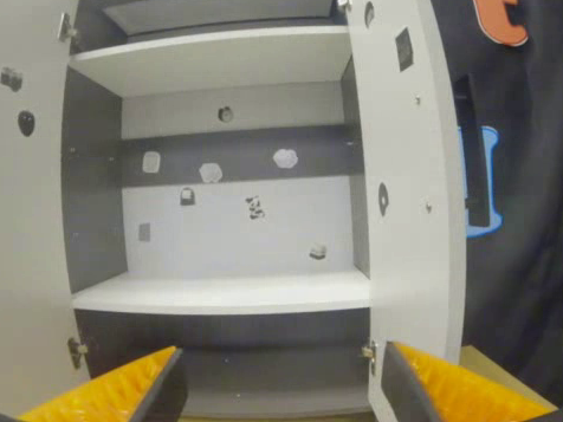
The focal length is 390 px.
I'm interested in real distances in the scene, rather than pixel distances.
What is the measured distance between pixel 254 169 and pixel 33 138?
0.482m

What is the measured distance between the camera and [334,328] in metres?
0.812

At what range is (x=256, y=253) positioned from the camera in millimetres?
842

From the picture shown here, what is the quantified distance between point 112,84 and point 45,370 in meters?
0.615

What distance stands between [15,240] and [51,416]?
0.429m

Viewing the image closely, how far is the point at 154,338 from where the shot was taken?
2.715 feet

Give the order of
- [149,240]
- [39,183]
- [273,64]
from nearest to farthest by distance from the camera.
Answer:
[39,183], [273,64], [149,240]

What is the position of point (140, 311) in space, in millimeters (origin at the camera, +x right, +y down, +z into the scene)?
(-211, 173, 524)

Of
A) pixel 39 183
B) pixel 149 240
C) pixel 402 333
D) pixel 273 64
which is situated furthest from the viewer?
pixel 149 240

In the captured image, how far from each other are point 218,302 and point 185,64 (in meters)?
0.459

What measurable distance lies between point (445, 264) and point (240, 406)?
48.4cm

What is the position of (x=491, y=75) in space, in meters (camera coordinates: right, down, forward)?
(0.561, -0.404, 0.838)

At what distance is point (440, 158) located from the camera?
0.836 ft

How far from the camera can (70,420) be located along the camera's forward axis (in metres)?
0.085

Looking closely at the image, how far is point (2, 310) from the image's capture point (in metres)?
0.360

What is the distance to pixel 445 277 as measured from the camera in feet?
0.835

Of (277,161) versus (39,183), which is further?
(277,161)

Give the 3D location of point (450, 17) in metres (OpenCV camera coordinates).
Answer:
(0.464, -0.596, 0.837)

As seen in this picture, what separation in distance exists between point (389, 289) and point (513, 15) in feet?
3.271

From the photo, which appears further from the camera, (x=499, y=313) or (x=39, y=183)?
(x=499, y=313)

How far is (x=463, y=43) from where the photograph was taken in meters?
0.839

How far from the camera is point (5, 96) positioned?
37.2 cm
